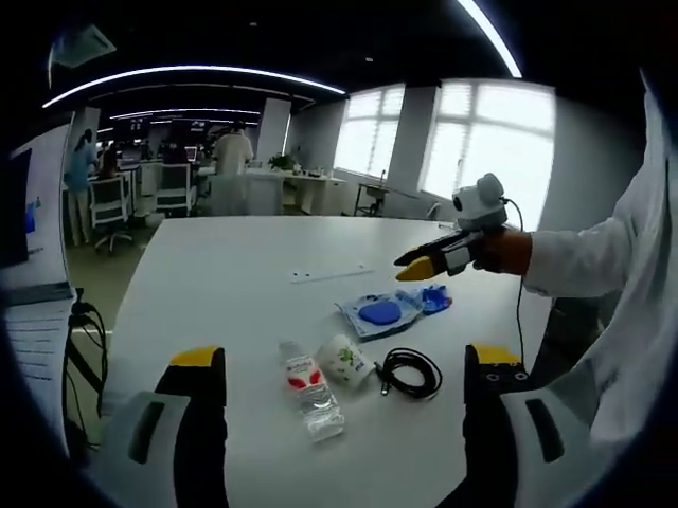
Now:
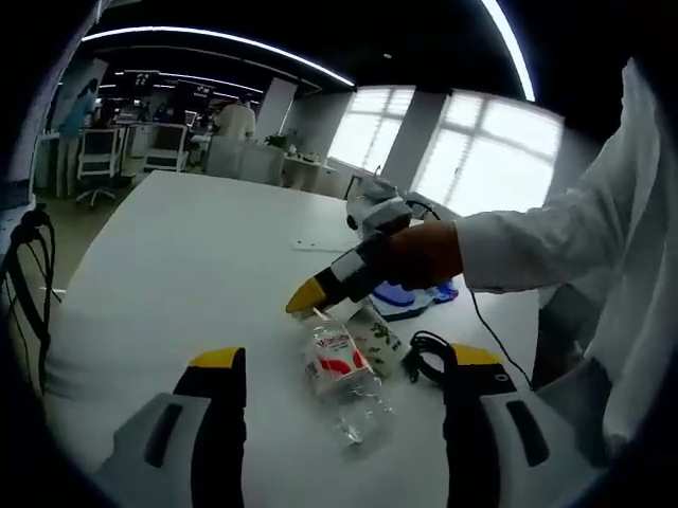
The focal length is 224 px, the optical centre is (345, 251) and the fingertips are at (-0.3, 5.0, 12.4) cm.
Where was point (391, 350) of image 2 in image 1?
[354, 371]
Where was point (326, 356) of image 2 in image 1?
[297, 377]
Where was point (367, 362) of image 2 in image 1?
[326, 381]
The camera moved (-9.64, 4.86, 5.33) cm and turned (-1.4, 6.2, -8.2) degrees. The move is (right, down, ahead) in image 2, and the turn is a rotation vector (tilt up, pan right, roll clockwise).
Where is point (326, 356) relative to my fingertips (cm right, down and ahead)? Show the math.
In image 1: (297, 377)
Lens distortion: too large to triangulate
Depth: about 19.7 cm
Right of the camera: about -1.8 cm
Down from the camera: about 10.0 cm
Offset = (right, down, depth) - fingertips = (-1.8, 10.0, 19.7) - (-0.3, 5.0, 12.4) = (-1.5, 5.0, 7.3) cm
Would the fingertips close on that exact spot? no
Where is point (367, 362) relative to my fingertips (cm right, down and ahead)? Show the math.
In image 1: (326, 381)
Lens distortion: too large to triangulate
Depth: about 19.9 cm
Right of the camera: about 2.2 cm
Down from the camera: about 10.9 cm
Offset = (right, down, depth) - fingertips = (2.2, 10.9, 19.9) - (-0.3, 5.0, 12.4) = (2.5, 5.9, 7.5) cm
Would the fingertips close on that exact spot? no
